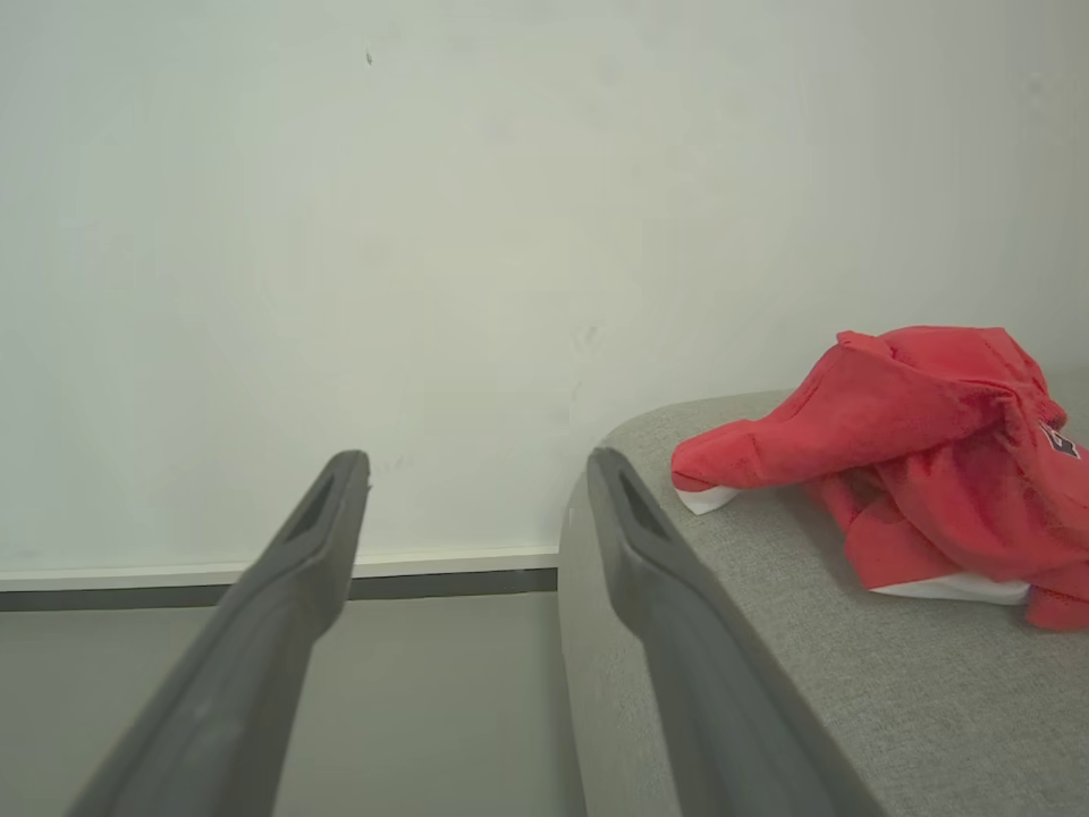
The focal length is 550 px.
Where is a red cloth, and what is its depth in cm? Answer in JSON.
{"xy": [918, 438], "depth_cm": 20.9}
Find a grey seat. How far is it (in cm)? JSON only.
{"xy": [993, 716], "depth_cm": 18.5}
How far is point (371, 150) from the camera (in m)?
0.467
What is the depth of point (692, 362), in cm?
55.5
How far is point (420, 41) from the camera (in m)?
0.428
